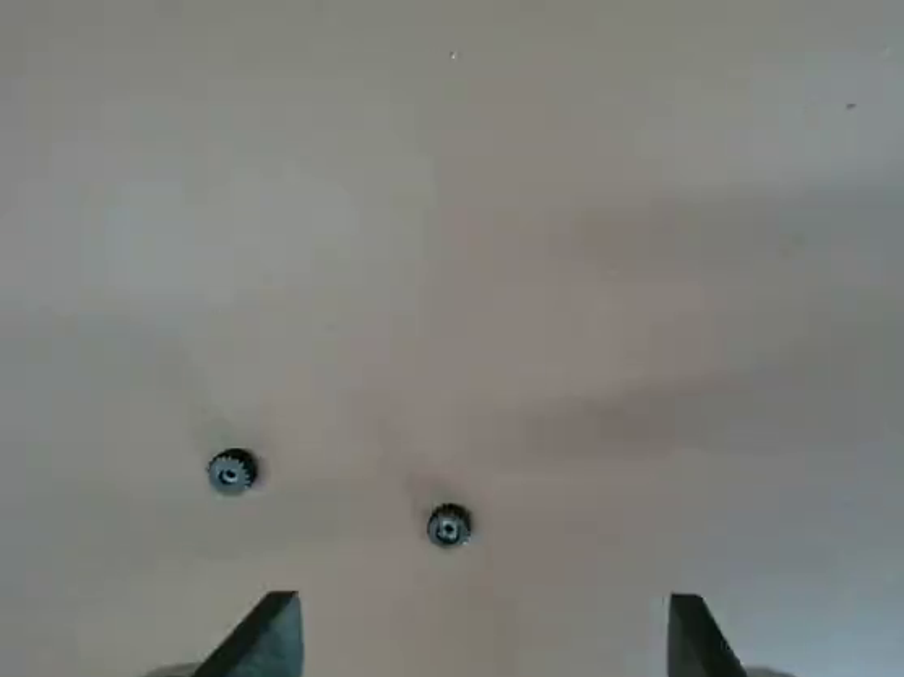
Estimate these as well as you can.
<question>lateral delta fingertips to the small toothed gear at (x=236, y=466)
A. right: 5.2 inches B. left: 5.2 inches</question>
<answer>B</answer>
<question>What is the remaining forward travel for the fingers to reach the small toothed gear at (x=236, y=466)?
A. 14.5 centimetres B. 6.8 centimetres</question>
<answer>A</answer>
